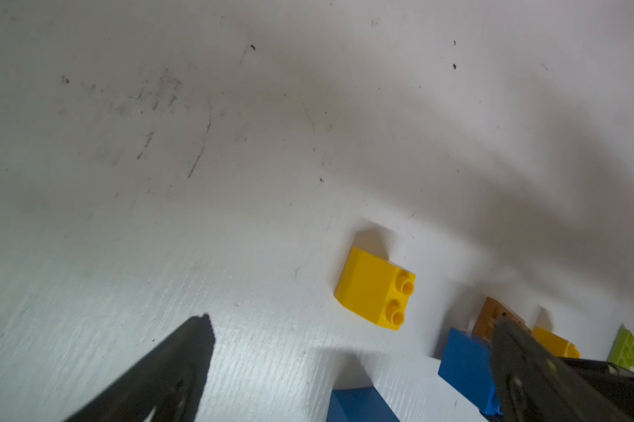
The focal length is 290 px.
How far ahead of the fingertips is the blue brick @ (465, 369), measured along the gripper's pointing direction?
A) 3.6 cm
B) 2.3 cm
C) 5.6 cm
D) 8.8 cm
C)
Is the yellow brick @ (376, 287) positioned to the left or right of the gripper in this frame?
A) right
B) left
A)
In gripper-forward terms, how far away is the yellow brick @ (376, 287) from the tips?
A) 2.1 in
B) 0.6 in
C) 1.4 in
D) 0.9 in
A)
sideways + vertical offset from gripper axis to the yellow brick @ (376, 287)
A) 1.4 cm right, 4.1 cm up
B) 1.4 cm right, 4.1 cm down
B)
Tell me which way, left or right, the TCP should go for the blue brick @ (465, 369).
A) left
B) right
B)
